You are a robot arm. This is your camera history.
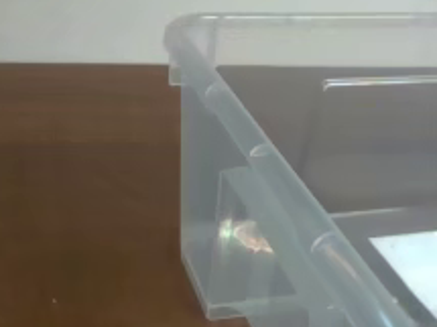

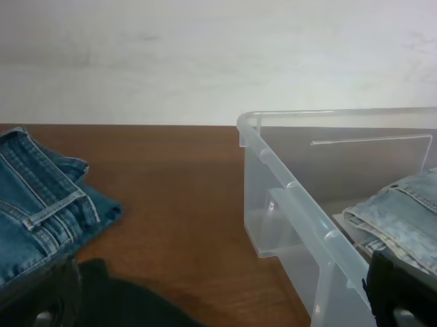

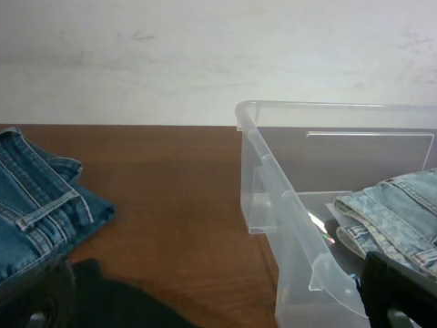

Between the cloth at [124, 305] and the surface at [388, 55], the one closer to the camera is the cloth at [124, 305].
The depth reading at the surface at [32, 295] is 74 mm.
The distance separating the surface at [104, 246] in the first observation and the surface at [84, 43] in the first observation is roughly 284 mm.
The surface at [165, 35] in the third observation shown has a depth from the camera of 545 mm.
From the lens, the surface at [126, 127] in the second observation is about 609 mm away.
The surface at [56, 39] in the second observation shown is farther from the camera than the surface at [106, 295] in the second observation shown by 263 mm.
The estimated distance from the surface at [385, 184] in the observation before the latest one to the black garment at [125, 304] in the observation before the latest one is 394 mm.
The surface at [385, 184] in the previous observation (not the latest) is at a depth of 442 mm.
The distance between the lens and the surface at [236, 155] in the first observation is 248 mm.
